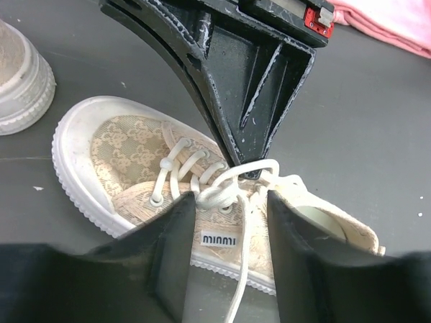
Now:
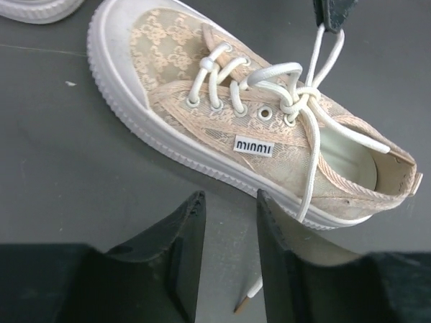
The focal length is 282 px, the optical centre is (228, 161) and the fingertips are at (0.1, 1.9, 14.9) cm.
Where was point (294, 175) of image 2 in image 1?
[263, 261]
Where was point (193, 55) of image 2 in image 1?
[156, 151]
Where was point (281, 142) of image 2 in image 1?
[244, 233]
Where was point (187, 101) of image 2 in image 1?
[151, 201]
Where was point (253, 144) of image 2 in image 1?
[219, 238]
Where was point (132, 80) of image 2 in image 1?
[95, 187]
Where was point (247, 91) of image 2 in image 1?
[207, 186]
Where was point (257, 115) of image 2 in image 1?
[218, 209]
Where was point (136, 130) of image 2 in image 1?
[105, 229]
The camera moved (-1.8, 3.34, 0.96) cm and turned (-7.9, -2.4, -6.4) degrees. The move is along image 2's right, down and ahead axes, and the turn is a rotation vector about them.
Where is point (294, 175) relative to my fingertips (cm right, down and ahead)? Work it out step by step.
Match in image 1: (263, 261)
Lens distortion: small
With the camera's turn undone = (263, 261) rotated by (7.9, 2.4, 6.4) degrees = (265, 223)
Parallax in y = 223 - 175 = 48 px
Pixels from centre = 223 - 161 = 62 px
Depth = (focal length * move down - pixels from centre * move ahead) / parallax = (282 * 3.34 - 62 * 0.96) / 48 = (941.88 - 59.52) / 48 = 882.36 / 48 = 18.4 cm
Right of the camera = (x - centre x) * depth / focal length = (294 - 228) * 18.4 / 282 = 4.3 cm
Down from the camera = (y - centre y) * depth / focal length = (175 - 161) * 18.4 / 282 = 0.9 cm
From the fingertips = (right, down, depth) - fingertips = (4.3, 0.9, 18.4) - (0.1, 1.9, 14.9) = (4.2, -1.0, 3.5) cm
Between the fingers? no
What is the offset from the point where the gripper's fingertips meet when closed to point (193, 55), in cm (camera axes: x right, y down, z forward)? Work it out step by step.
Match in image 1: (156, 151)
Lens distortion: small
With the camera's turn undone = (156, 151) rotated by (7.9, 2.4, 6.4) degrees = (171, 105)
Parallax in y = 105 - 55 = 50 px
Pixels from centre = 105 - 161 = -56 px
Depth = (focal length * move down - pixels from centre * move ahead) / parallax = (282 * 3.34 - (-56) * 0.96) / 50 = (941.88 - (-53.76)) / 50 = 995.64 / 50 = 19.9 cm
Right of the camera = (x - centre x) * depth / focal length = (193 - 228) * 19.9 / 282 = -2.5 cm
Down from the camera = (y - centre y) * depth / focal length = (55 - 161) * 19.9 / 282 = -7.5 cm
From the fingertips = (right, down, depth) - fingertips = (-2.5, -7.5, 19.9) - (0.1, 1.9, 14.9) = (-2.6, -9.4, 5.0) cm
Between the fingers? no
